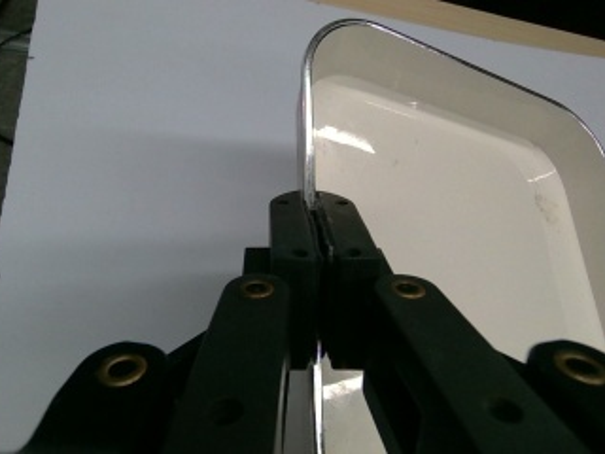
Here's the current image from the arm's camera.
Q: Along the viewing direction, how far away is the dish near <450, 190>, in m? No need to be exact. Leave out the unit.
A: 0.19
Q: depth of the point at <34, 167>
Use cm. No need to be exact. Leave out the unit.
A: 17
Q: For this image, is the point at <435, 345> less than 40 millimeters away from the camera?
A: nope
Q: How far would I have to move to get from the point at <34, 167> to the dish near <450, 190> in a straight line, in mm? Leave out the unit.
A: 185
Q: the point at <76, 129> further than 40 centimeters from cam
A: nope
